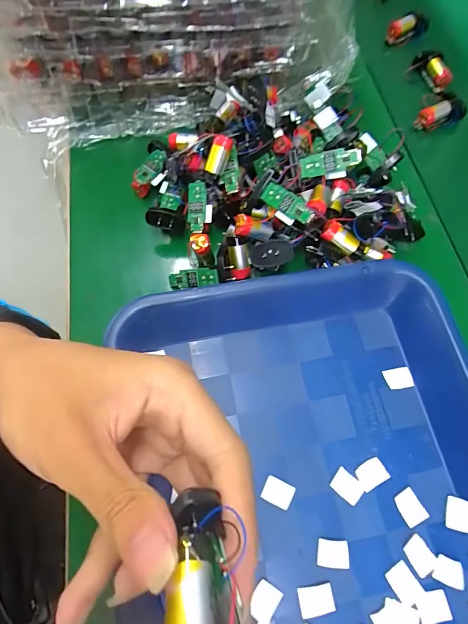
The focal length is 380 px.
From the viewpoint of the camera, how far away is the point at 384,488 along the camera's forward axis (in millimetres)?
260

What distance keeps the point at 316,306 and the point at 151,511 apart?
0.692 ft

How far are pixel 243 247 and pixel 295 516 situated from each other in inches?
7.88

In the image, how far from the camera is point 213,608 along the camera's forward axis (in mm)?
111

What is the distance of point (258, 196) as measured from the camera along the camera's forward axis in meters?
0.293

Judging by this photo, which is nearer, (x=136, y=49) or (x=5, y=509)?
(x=5, y=509)

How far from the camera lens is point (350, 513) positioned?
0.253 m

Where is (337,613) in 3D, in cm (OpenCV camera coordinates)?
(6.3, 18.3, 23.2)

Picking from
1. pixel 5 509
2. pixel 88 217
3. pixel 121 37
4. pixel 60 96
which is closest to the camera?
pixel 5 509

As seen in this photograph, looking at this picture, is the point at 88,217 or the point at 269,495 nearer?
the point at 269,495

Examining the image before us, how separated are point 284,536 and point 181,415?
15.3 cm

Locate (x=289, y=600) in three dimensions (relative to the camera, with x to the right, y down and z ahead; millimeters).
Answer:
(34, 177, 234)

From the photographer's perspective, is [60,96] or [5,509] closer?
[5,509]

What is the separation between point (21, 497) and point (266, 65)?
42.5 cm

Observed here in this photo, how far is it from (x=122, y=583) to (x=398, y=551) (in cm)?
19.2

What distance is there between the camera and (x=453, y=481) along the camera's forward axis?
10.27 inches

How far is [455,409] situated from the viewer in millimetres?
268

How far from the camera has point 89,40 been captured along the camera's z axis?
317 millimetres

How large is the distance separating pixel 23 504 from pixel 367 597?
0.834 ft

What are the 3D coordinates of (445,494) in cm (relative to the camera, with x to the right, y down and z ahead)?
(14.4, 12.4, 25.9)

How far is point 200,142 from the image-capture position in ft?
1.048

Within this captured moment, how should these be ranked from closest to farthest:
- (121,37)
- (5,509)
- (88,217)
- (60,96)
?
(5,509) → (121,37) → (60,96) → (88,217)

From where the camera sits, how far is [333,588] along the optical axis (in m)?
0.237
